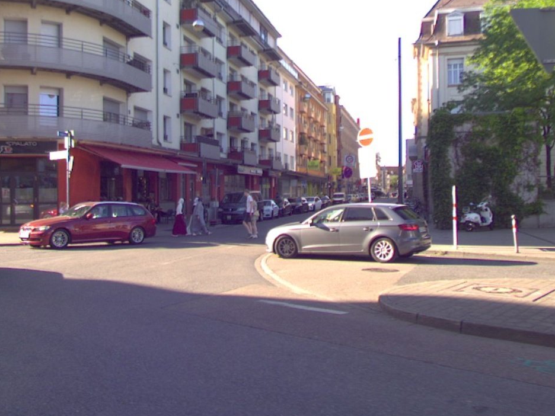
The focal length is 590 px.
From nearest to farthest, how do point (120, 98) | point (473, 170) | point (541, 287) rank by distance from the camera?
1. point (541, 287)
2. point (473, 170)
3. point (120, 98)

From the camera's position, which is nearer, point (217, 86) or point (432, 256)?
point (432, 256)

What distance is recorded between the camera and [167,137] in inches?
1417

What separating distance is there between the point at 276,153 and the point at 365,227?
170ft

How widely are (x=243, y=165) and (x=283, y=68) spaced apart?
846 inches

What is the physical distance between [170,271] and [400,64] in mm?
28067

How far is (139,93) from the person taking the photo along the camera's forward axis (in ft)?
103

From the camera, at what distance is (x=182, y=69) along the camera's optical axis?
3734 centimetres

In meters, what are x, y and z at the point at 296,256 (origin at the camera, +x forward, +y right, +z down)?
(15.53, 0.46, 1.21)

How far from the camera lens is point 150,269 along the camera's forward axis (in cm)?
1195

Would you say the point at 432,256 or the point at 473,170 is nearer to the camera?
the point at 432,256

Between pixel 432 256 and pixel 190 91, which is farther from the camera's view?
pixel 190 91

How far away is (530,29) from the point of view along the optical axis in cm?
669

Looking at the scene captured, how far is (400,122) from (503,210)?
11.5 meters

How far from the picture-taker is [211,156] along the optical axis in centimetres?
3901

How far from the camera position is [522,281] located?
9493mm

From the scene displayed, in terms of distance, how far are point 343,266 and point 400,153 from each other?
2445cm

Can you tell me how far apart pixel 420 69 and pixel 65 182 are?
176 feet

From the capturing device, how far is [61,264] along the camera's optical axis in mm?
12418

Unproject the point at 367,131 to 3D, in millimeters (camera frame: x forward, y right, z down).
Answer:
(18278, 2724, -2275)

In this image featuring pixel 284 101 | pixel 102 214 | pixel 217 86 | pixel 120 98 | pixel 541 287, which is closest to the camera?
pixel 541 287

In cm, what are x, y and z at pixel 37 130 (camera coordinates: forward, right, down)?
(2352, -987, -310)

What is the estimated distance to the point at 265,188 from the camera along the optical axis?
6919cm
